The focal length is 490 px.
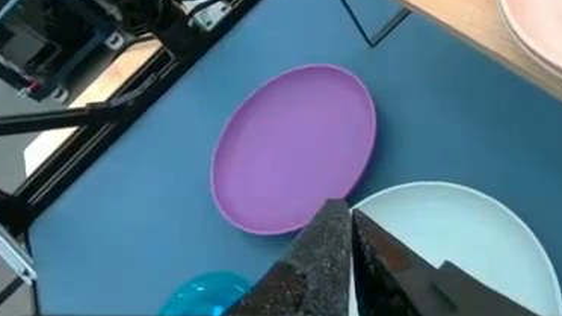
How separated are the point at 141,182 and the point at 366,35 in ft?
1.12

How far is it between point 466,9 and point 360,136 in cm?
19.1

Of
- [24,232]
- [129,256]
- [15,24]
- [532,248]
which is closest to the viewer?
[532,248]

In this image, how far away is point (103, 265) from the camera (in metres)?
0.61

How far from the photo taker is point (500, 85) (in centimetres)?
43.1

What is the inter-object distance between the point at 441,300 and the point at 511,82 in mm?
417

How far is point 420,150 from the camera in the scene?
1.463ft

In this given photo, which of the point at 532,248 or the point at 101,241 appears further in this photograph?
the point at 101,241

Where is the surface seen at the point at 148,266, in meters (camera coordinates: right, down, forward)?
(-0.149, 0.123, 0.565)

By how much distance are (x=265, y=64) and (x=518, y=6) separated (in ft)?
1.32

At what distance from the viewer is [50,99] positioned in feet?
9.00

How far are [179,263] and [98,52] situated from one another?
248.8 centimetres

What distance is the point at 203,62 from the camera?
701 mm

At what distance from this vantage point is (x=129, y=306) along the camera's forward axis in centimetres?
55.3

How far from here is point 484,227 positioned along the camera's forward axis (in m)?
0.37

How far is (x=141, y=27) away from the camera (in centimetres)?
65.5

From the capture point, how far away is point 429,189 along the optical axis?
0.40 meters

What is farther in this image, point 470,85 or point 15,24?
point 15,24

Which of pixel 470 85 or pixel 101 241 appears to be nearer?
pixel 470 85

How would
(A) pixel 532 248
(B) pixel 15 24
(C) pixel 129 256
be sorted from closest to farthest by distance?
(A) pixel 532 248, (C) pixel 129 256, (B) pixel 15 24

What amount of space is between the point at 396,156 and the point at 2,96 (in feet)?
10.45

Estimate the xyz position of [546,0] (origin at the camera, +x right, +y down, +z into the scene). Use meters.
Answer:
(0.141, -0.083, 0.250)

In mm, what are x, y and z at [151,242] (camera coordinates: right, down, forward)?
(-150, 98, 581)
